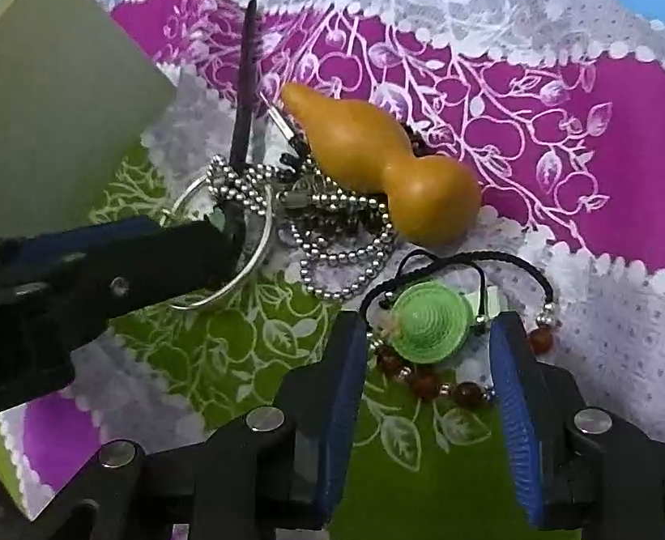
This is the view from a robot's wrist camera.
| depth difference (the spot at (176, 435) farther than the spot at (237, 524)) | 100 millimetres. |
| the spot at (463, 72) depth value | 178 millimetres. |
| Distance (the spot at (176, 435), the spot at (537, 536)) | 119 millimetres. |
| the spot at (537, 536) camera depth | 110 millimetres. |
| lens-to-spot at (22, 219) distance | 188 millimetres. |
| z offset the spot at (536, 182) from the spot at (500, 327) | 38 millimetres. |
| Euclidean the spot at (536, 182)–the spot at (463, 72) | 59 millimetres. |
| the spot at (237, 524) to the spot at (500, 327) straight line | 75 millimetres. |
